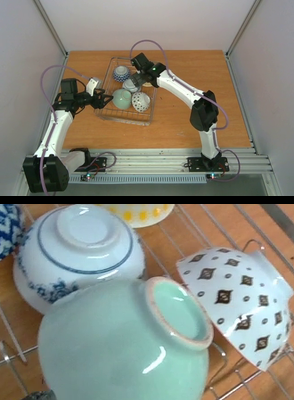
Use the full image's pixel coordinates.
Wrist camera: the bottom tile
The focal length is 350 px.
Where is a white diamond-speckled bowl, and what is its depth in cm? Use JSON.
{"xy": [241, 304], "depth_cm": 24.3}
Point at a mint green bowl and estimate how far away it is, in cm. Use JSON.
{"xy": [117, 371], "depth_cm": 18.6}
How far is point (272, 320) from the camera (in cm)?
25.0
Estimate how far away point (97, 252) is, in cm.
27.4
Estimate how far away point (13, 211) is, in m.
0.302
